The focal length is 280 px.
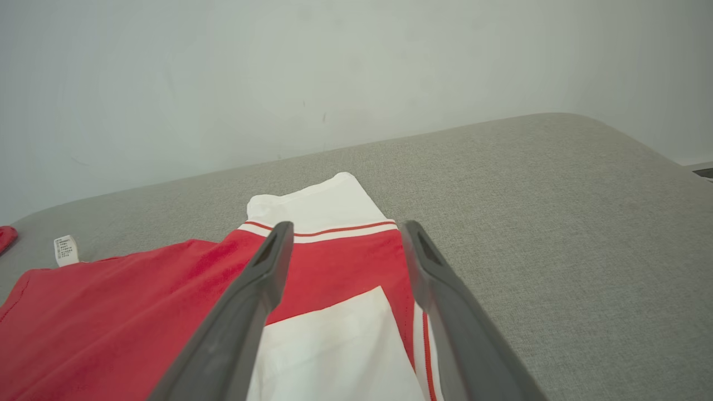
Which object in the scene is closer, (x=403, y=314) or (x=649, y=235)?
(x=403, y=314)

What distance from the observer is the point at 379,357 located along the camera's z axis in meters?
0.168

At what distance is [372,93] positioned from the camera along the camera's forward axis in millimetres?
543

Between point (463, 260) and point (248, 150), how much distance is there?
52.6cm

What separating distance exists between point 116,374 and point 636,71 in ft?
2.993

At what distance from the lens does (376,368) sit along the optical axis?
16.4 cm

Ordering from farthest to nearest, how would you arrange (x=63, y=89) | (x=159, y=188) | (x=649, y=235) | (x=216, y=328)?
(x=63, y=89) > (x=159, y=188) > (x=649, y=235) > (x=216, y=328)

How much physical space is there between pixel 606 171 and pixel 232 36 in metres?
0.580

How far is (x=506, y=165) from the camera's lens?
32.0 cm

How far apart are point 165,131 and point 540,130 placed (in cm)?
69.2

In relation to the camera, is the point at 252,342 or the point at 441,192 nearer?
the point at 252,342

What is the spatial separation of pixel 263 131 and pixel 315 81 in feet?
0.510

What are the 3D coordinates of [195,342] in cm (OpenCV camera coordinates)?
(-3.6, 3.2, 6.0)

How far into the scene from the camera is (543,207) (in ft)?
0.845

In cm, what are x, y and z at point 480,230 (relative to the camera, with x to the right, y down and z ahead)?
(11.2, 2.9, 24.5)

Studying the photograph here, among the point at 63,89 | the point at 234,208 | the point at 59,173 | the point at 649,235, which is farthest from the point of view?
the point at 59,173

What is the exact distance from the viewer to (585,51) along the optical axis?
0.506m

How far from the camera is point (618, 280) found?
193 millimetres

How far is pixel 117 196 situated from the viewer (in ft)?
1.374

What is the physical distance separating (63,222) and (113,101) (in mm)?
271

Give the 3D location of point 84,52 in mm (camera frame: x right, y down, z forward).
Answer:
(-492, -266, 466)

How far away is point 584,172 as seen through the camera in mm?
292

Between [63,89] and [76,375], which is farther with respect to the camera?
[63,89]
